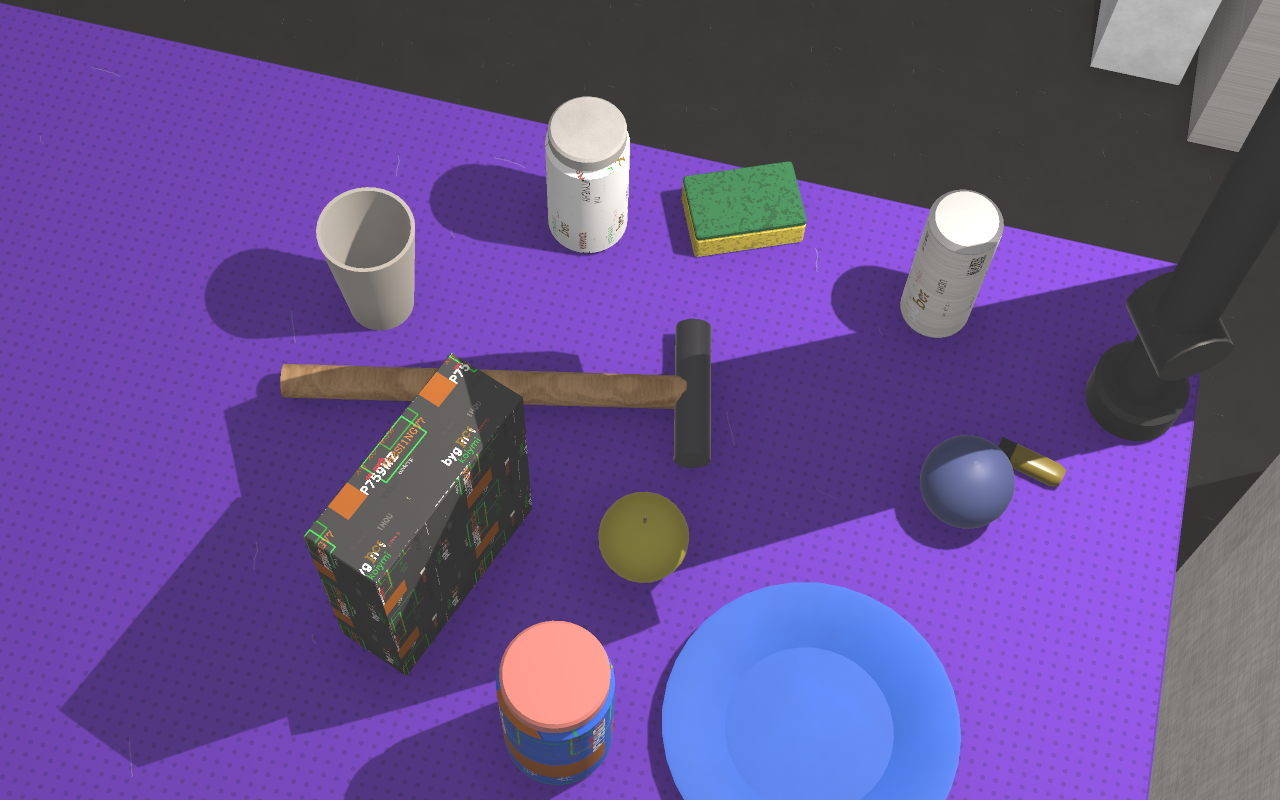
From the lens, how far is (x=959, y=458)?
1.24m

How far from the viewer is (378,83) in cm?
252.8

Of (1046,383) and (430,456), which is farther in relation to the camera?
(1046,383)

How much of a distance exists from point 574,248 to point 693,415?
17.4 cm

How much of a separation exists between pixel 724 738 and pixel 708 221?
1.296ft

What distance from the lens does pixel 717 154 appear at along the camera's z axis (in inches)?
98.06

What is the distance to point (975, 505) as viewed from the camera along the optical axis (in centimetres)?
123.3

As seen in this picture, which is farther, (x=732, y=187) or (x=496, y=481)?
(x=732, y=187)

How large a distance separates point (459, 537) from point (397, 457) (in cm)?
9.0

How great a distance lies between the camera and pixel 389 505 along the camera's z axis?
1.08 m

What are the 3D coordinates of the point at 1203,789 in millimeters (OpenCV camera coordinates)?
(518, 358, 1627)

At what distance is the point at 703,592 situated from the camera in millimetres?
1257

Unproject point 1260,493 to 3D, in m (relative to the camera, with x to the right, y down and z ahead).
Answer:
(0.585, 0.088, 1.668)

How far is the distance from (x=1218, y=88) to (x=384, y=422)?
1.53 meters

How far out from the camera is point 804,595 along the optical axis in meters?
1.24

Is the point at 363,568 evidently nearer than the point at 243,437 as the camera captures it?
Yes

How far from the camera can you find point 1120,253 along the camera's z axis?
1386 mm
